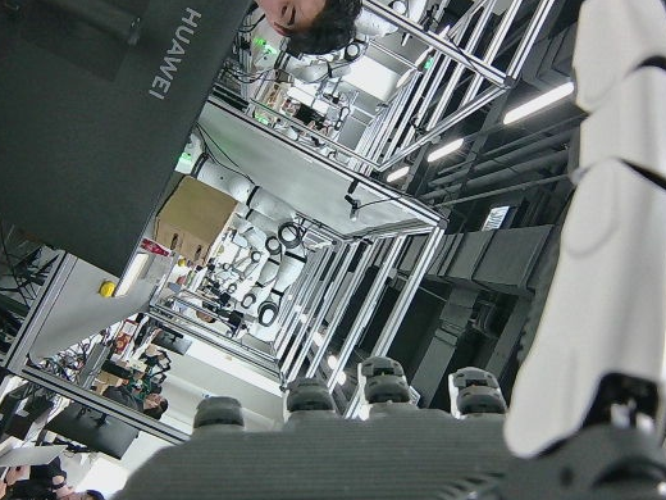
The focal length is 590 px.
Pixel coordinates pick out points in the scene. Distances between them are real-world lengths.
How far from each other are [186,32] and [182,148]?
0.426ft

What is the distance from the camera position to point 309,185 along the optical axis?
266.9cm

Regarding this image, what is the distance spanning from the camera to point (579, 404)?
0.081m

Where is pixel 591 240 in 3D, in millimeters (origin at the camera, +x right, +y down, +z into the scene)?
(39, -1, 90)

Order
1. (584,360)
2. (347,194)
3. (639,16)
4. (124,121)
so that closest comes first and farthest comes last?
(584,360), (639,16), (124,121), (347,194)

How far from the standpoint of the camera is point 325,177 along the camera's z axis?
2.395 meters

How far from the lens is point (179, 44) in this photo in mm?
677

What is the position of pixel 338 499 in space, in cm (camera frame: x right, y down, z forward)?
(0.1, 3.8, 9.0)

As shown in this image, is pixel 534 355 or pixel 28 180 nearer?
pixel 534 355

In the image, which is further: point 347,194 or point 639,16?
point 347,194

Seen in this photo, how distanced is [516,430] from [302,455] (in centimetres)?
3.5

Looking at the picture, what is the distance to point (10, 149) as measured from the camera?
69.9 cm

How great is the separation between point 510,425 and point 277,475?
37mm

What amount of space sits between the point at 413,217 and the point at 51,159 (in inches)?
72.00

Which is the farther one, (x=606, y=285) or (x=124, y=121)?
(x=124, y=121)

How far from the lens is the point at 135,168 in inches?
27.34

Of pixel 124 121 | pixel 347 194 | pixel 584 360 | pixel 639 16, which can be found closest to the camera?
pixel 584 360

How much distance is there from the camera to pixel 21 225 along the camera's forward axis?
0.709 meters

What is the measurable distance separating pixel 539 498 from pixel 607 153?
54mm

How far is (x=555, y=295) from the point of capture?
9.2 centimetres

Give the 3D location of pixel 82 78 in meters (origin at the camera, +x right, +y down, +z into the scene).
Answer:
(-0.288, -0.197, 0.684)

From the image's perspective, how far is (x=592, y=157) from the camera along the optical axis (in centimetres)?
9.8

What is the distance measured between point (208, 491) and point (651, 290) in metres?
0.072
